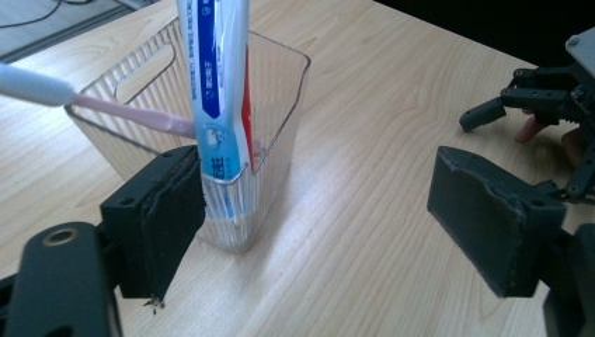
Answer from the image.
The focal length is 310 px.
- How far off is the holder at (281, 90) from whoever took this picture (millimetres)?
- 220 millimeters.
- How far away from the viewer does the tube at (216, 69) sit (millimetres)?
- 179 millimeters.
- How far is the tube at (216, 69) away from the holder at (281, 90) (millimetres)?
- 55 millimeters.
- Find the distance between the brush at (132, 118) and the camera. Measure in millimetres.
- 177 millimeters.
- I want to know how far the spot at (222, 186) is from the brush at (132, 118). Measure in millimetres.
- 75 millimeters.
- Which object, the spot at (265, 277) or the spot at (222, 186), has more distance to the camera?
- The spot at (265, 277).
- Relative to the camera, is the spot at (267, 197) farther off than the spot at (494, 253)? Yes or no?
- Yes.
